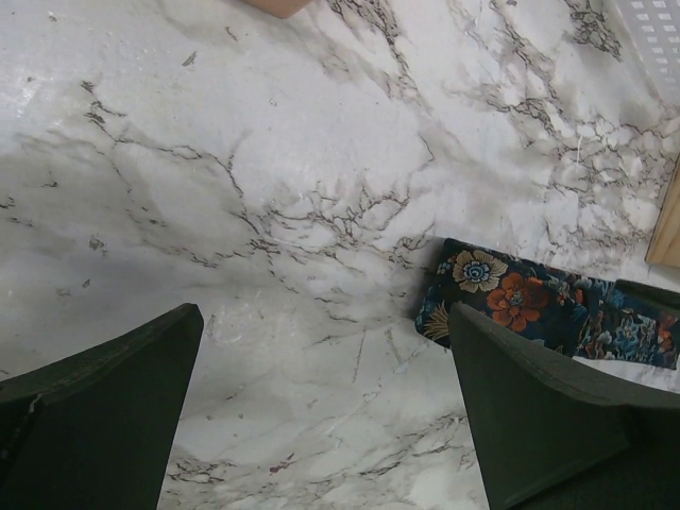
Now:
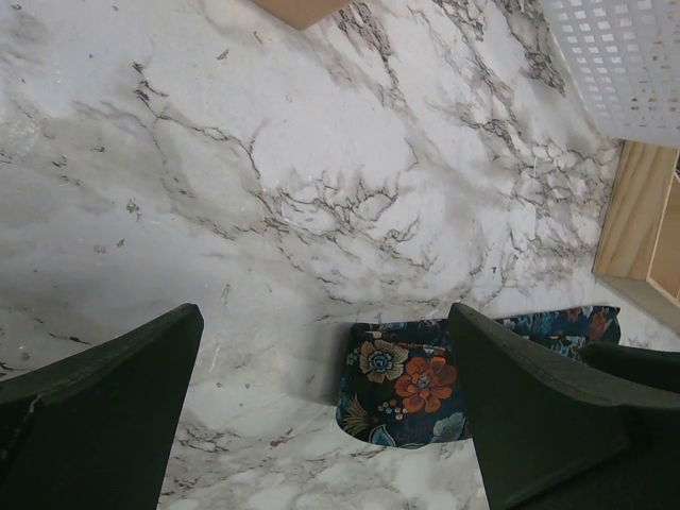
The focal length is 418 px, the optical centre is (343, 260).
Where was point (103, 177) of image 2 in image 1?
[59, 215]
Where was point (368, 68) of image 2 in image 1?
[370, 55]
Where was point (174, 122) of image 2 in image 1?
[137, 145]
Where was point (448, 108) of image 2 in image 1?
[471, 92]
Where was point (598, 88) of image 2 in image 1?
[663, 49]
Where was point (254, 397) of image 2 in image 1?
[249, 427]
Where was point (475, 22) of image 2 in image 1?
out of view
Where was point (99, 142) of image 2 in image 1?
[50, 177]
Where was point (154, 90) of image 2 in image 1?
[109, 111]
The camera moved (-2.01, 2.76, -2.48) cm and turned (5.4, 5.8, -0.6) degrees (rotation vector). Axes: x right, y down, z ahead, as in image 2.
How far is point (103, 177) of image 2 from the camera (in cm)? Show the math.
Match in image 1: (59, 215)
Lens distortion: small
Without the rotation = (59, 215) rotated by (-5.4, -5.8, 0.6) degrees = (-5, 249)
Parallax in x = -5 − 103 = -108 px
Pixels from centre = -5 − 343 = -348 px
Depth = (focal length × move right − pixels from centre × move ahead) ÷ parallax = (418 × (-2.01) − (-348) × (-2.48)) ÷ (-108) = (-840.18 − 863.04) ÷ (-108) = -1703.22 ÷ (-108) = 15.8 cm
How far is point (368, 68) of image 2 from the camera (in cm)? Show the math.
Match in image 1: (370, 55)
Lens distortion: small
Without the rotation = (370, 55) rotated by (-5.4, -5.8, 0.6) degrees = (329, 102)
Parallax in x = 329 − 368 = -39 px
Pixels from centre = 329 − 343 = -14 px
Depth = (focal length × move right − pixels from centre × move ahead) ÷ parallax = (418 × (-2.01) − (-14) × (-2.48)) ÷ (-39) = (-840.18 − 34.72) ÷ (-39) = -874.9 ÷ (-39) = 22.4 cm
